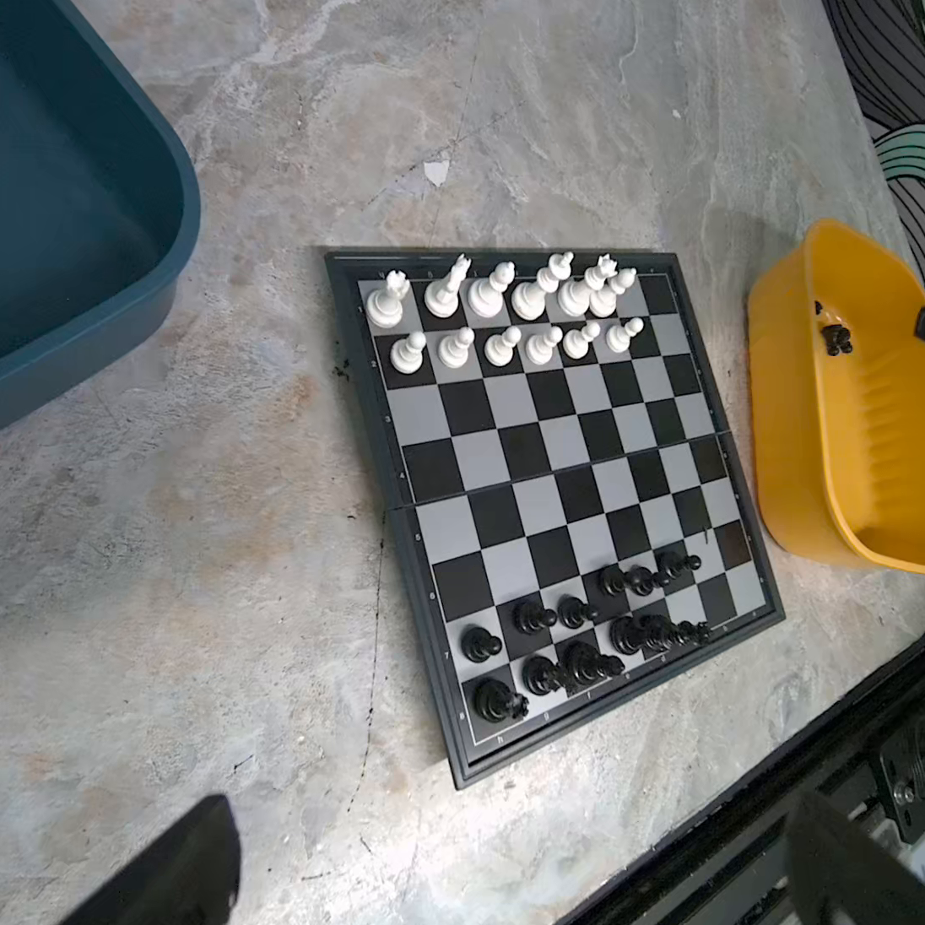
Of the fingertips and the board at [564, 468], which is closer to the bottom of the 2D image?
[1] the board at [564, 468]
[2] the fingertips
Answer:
[2] the fingertips
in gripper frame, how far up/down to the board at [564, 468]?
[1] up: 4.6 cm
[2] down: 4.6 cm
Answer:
[2] down: 4.6 cm
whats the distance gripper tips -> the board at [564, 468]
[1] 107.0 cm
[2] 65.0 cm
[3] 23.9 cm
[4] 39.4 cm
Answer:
[3] 23.9 cm
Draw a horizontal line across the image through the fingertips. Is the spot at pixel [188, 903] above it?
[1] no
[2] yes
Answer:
[1] no
